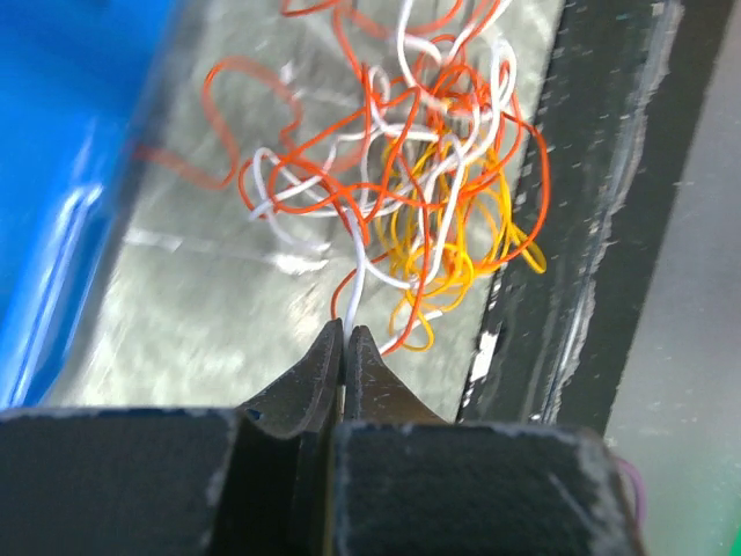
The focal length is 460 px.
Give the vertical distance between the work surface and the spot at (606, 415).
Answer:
~0.0 inches
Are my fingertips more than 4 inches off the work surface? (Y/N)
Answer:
N
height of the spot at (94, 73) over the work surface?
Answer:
~2.8 inches
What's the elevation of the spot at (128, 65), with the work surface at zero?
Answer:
~2.4 inches
